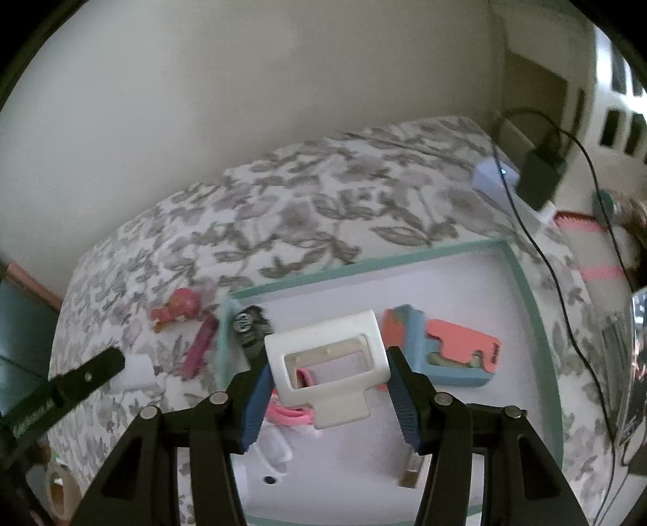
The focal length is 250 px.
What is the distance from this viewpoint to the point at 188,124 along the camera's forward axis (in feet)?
1.17

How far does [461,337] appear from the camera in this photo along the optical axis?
0.17 metres

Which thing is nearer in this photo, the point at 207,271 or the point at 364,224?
the point at 364,224

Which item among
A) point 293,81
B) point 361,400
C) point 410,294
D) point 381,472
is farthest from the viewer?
point 293,81

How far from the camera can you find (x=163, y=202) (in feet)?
1.50

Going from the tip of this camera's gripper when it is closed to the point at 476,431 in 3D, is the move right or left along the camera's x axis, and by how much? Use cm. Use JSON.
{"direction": "right", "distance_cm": 4.8}

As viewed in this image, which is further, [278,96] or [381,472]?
[278,96]

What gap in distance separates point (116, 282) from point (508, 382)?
64.7 cm

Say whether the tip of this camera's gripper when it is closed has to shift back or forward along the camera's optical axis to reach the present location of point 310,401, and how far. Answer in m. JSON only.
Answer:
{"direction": "back", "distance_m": 0.032}

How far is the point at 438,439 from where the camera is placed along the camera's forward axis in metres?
0.06

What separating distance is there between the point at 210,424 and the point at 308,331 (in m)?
0.06

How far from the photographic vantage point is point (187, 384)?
0.24 metres

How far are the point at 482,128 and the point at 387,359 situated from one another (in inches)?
21.71

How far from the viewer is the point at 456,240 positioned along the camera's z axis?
9.35 inches

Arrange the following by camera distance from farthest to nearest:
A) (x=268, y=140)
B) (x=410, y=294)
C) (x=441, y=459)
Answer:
1. (x=268, y=140)
2. (x=410, y=294)
3. (x=441, y=459)

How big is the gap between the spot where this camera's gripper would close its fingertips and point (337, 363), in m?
0.09

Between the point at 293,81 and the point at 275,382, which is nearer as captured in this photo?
the point at 275,382

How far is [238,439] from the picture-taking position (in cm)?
6.2

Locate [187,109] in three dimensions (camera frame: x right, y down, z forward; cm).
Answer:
(-26.7, -33.5, 32.9)

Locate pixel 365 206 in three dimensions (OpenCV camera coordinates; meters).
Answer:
(0.045, -0.094, 0.286)

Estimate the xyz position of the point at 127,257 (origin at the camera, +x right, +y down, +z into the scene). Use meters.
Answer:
(-0.435, -0.059, 0.408)

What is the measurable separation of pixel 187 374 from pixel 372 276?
0.754 feet

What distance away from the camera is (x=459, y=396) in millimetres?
170

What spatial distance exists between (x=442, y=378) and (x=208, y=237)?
1.131ft

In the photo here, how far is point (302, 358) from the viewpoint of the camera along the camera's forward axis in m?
0.10

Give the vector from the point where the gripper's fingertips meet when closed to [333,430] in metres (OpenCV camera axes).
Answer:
(0.003, 0.085, 0.055)

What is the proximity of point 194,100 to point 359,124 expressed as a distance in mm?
322
